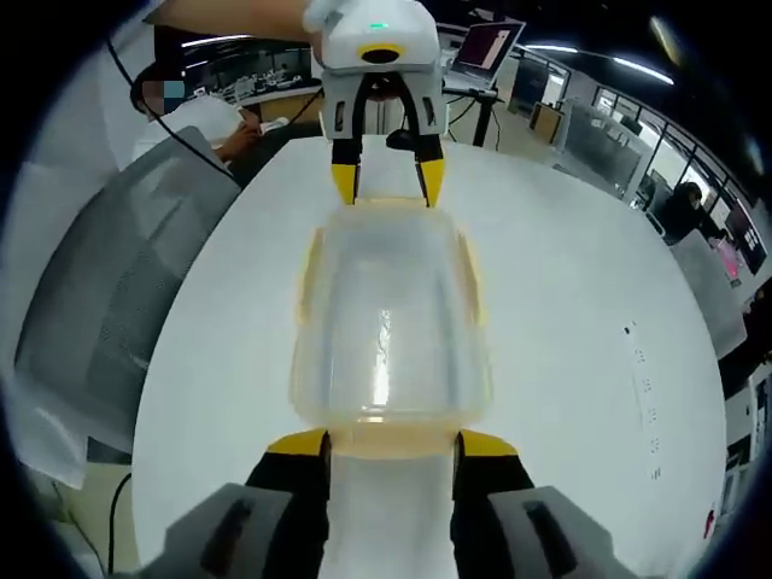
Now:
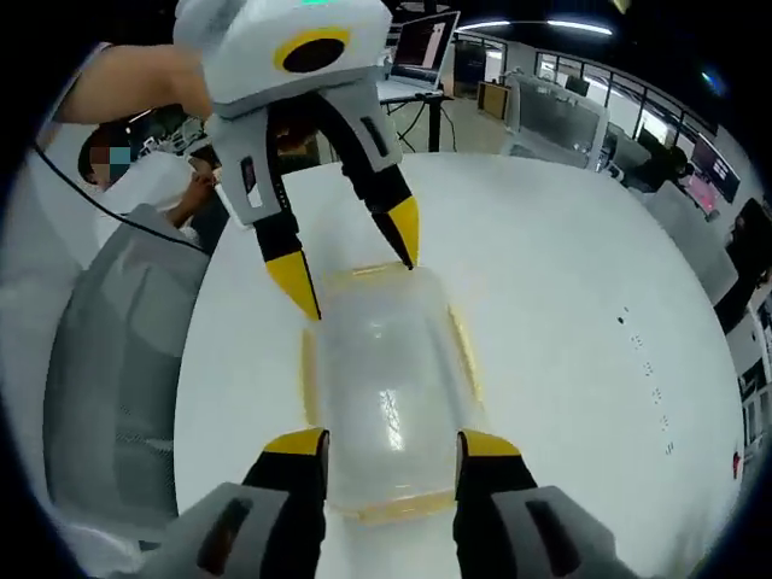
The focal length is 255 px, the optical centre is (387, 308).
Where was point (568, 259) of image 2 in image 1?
[585, 263]
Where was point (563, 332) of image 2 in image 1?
[570, 322]
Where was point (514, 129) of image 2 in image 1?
[559, 150]
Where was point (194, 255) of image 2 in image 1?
[229, 186]
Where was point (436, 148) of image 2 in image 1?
[479, 144]
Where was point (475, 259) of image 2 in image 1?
[496, 238]
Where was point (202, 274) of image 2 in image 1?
[227, 205]
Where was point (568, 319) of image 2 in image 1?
[576, 312]
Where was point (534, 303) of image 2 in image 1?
[546, 289]
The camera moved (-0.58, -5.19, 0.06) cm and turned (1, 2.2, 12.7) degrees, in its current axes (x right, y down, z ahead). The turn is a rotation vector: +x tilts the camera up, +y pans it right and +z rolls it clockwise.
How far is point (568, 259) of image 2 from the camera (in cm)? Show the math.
Same point in image 1: (585, 263)
Lens distortion: too large to triangulate
Estimated depth ~ 30.4 cm
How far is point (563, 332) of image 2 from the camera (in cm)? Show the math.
Same point in image 1: (570, 322)
Lens distortion: too large to triangulate
Estimated depth ~ 24.0 cm
